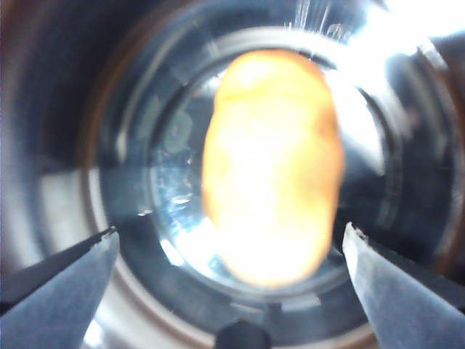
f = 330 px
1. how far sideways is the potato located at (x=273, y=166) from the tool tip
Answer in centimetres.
1.2 centimetres right.
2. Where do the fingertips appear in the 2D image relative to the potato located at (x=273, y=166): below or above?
Below.
